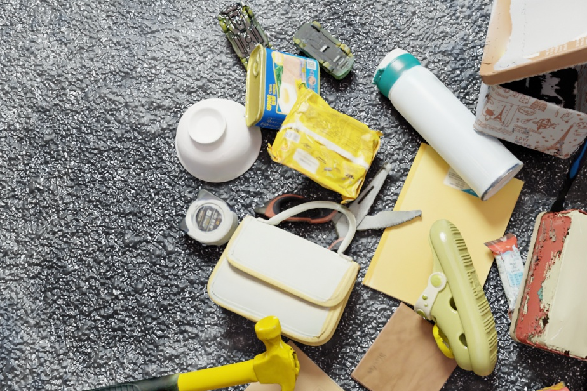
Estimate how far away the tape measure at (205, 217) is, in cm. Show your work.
Edges: (189, 207), (233, 233)
Real span ≈ 6.7 cm
Span in the image = √((233 − 189)² + (233 − 207)²) = 51 px
Focal length ≈ 580 px
Distance = focal length × real span ÷ span in the image = 580 × 6.7 ÷ 51 = 76.2 cm
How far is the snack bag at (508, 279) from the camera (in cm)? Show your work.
Edges: (485, 243), (511, 319)
Real span ≈ 10.1 cm
Span in the image = √((511 − 485)² + (319 − 243)²) = 80 px
Distance = focal length × real span ÷ span in the image = 580 × 10.1 ÷ 80 = 73.2 cm
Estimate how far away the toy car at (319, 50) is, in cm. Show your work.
Edges: (298, 27), (350, 71)
Real span ≈ 9.1 cm
Span in the image = √((350 − 298)² + (71 − 27)²) = 68 px
Distance = focal length × real span ÷ span in the image = 580 × 9.1 ÷ 68 = 77.6 cm
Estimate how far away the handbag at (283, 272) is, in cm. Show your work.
Edges: (220, 256), (344, 309)
Real span ≈ 16.7 cm
Span in the image = √((344 − 220)² + (309 − 256)²) = 135 px
Distance = focal length × real span ÷ span in the image = 580 × 16.7 ÷ 135 = 71.7 cm
